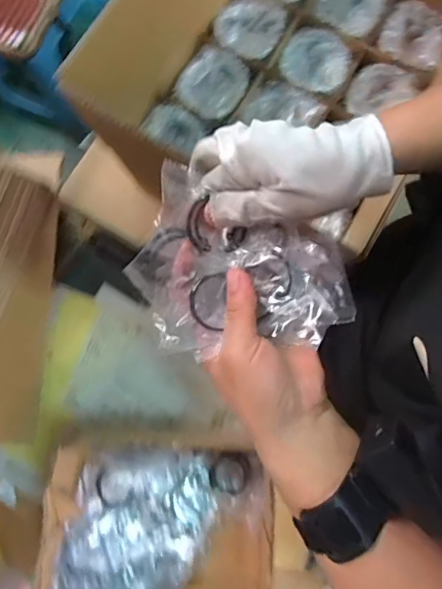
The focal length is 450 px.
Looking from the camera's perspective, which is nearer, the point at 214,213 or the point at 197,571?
the point at 214,213

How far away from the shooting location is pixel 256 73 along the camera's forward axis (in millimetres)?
607

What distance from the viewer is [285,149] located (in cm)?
28.0

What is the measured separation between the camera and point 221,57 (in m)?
0.612

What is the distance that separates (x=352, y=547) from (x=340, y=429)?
2.58 inches

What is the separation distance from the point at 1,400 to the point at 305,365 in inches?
17.64

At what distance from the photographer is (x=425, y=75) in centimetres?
58.9

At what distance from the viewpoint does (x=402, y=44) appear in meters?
0.607

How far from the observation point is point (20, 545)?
1.726 feet

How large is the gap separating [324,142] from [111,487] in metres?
0.398

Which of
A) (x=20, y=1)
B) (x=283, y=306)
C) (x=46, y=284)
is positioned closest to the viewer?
(x=283, y=306)

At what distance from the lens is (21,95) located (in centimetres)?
121.2

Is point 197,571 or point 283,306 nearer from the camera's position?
point 283,306

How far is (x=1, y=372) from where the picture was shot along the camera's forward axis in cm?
61.2

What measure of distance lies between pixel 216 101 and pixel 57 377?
41.8 cm

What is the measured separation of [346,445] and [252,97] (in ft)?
1.623

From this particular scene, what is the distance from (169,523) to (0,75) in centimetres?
117.4

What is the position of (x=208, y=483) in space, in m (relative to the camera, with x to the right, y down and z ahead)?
(-0.010, 0.189, 0.516)

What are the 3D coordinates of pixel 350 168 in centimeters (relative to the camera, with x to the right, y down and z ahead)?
(8.3, -8.3, 27.3)

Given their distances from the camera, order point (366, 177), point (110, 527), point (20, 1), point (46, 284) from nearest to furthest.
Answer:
point (366, 177)
point (110, 527)
point (46, 284)
point (20, 1)

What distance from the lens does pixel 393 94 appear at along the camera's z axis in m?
0.610

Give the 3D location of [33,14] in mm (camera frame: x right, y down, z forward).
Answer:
(-415, -636, 952)

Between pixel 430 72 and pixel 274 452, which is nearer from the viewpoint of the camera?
pixel 274 452
